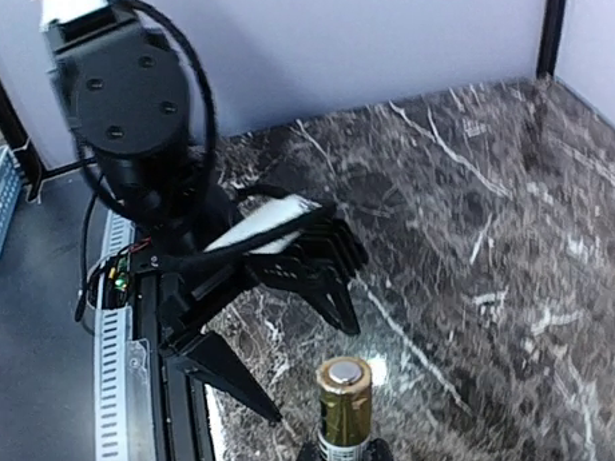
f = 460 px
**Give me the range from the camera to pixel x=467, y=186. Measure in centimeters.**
around 59.5 centimeters

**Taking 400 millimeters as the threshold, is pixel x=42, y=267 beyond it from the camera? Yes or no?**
yes

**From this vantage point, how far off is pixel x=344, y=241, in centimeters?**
around 20.6 centimeters

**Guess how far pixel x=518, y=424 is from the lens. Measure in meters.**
around 0.369 meters

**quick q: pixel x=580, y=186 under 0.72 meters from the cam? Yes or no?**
yes

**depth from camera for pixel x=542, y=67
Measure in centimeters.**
around 82.6 centimeters

